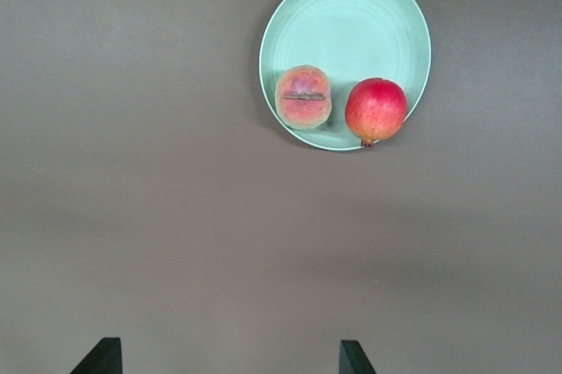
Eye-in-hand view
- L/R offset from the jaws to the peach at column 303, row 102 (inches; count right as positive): 2.8
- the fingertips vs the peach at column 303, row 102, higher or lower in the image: lower
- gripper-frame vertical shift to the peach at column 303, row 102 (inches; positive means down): -6.4
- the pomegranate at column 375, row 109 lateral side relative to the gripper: right
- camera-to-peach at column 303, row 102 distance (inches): 18.4
